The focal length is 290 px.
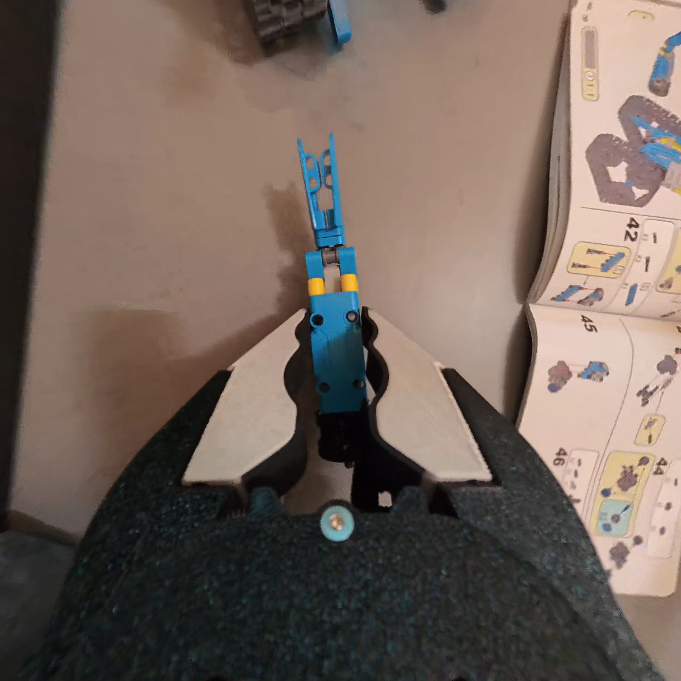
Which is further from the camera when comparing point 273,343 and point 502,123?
point 502,123

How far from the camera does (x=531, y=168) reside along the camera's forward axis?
0.573ft

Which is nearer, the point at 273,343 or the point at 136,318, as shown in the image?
the point at 273,343

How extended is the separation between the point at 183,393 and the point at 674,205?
11.62 inches

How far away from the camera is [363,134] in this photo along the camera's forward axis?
16.9 centimetres

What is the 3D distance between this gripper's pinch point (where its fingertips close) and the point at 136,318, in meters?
0.121

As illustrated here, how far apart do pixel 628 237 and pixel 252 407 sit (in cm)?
21.0

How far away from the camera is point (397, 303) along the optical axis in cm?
17.6

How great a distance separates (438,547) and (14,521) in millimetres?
255

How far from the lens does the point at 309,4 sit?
0.476 feet

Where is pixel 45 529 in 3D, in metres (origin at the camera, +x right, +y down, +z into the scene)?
(-0.177, 0.114, 0.172)

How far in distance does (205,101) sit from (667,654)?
1.521 ft

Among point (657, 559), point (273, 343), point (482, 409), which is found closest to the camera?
point (482, 409)

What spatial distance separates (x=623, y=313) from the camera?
0.176 metres

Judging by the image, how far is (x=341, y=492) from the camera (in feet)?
0.593

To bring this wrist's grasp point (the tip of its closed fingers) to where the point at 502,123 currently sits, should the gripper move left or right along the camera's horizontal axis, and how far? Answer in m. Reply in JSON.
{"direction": "right", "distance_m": 0.098}

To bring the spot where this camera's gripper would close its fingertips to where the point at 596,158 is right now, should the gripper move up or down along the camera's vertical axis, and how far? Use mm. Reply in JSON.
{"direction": "up", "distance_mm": 84}

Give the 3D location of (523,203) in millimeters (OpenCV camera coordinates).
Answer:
(113, -84, 176)

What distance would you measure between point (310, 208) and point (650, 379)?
0.720ft

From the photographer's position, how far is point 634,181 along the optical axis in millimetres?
154

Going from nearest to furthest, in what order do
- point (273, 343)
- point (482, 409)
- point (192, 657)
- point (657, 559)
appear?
point (192, 657), point (482, 409), point (273, 343), point (657, 559)

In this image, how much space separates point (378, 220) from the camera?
6.80 inches

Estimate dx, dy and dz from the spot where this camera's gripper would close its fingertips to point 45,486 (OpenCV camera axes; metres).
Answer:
(-0.175, 0.102, 0.019)

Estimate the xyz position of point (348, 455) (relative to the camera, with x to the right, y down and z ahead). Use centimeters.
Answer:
(0.4, 5.3, 13.2)

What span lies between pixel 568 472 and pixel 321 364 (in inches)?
6.95

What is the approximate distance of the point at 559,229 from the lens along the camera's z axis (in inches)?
6.37
